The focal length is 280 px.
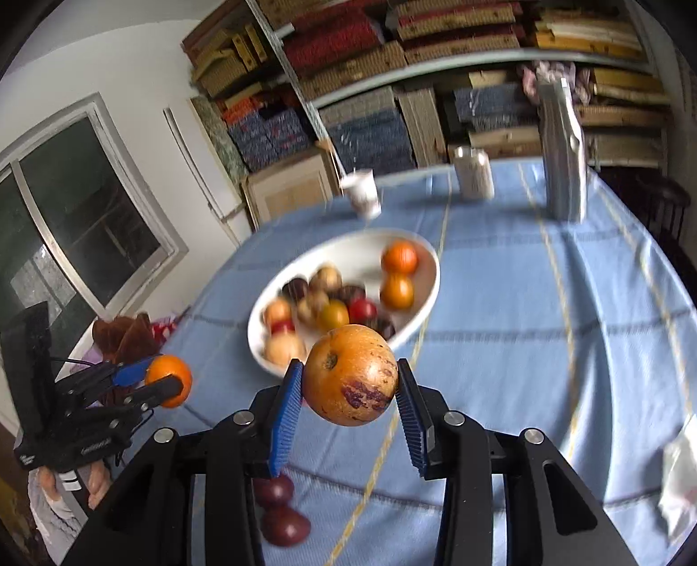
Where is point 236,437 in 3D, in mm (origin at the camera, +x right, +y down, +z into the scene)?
(-30, 41, 61)

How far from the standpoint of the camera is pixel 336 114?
1228 mm

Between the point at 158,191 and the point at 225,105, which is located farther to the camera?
the point at 225,105

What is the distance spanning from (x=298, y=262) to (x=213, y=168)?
4.638 feet

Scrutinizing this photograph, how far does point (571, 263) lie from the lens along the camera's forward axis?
9.96 inches

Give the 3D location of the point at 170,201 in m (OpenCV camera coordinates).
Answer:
(-0.966, -0.453, 1.226)

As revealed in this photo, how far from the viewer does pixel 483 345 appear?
236 millimetres

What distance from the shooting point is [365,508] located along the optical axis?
0.160 m

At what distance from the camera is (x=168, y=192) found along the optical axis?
3.974 feet

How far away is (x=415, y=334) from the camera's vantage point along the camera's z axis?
11.05 inches

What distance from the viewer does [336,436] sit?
0.731ft

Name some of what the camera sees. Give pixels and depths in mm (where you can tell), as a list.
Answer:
- white bowl (427,300): 270 mm
- paper cup (361,193): 524 mm
- can (473,176): 413 mm
- white packet (681,479)
- silver pouch (563,162): 266 mm

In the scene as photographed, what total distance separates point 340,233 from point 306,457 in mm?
422

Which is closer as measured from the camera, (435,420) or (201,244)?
(435,420)

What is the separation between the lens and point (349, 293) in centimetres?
33.1

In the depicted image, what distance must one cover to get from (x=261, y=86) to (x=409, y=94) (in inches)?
36.24

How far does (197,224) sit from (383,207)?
1253 millimetres
